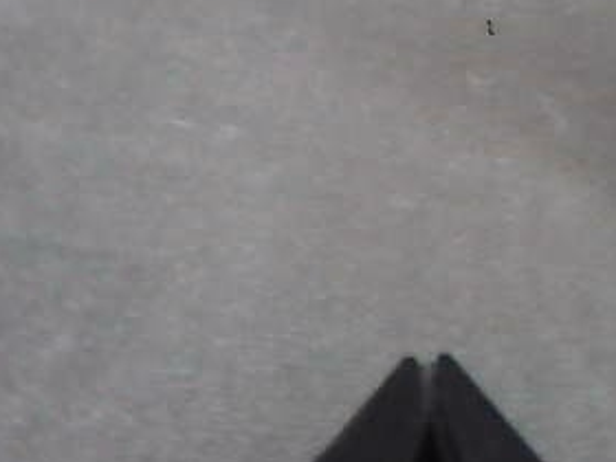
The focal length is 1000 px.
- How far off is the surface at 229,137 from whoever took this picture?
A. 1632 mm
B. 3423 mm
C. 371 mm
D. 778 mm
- C
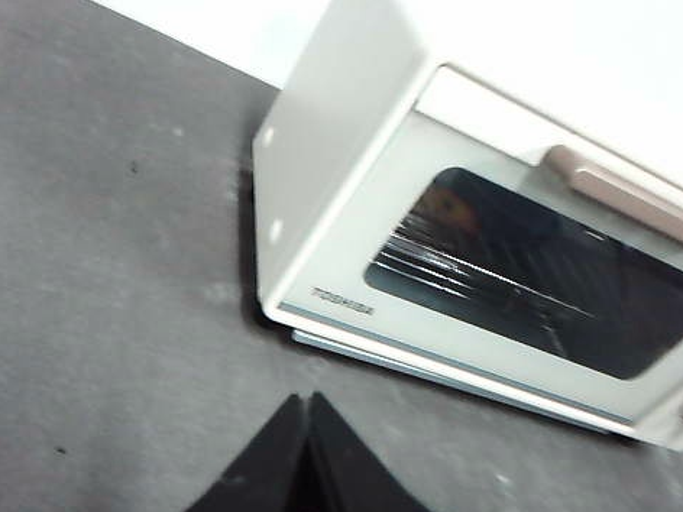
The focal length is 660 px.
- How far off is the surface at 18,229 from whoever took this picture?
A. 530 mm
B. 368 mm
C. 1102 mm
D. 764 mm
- B
